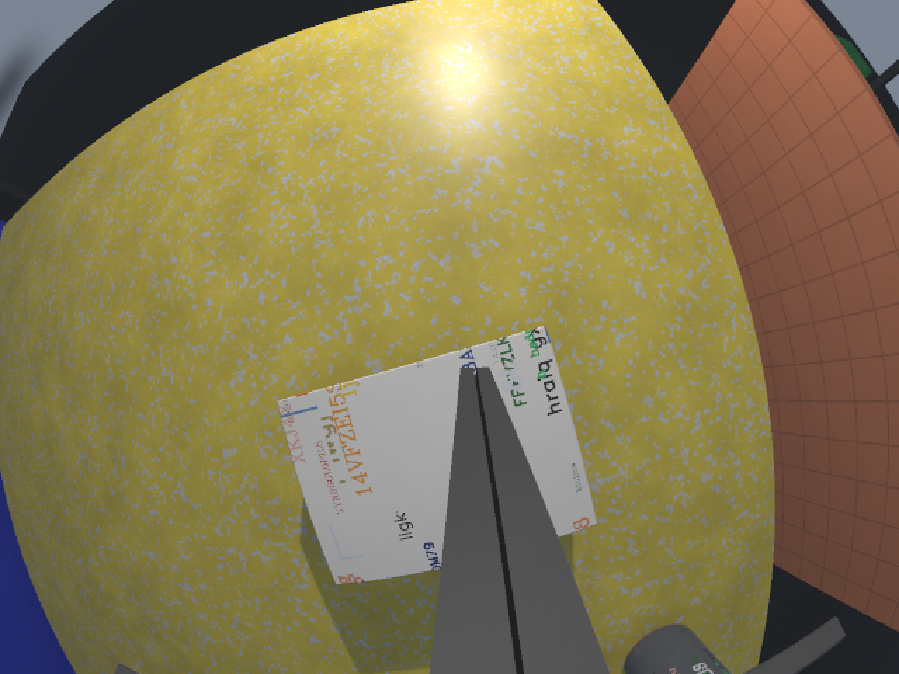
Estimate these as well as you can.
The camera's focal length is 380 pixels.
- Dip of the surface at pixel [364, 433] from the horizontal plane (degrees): 0°
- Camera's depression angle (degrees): 83°
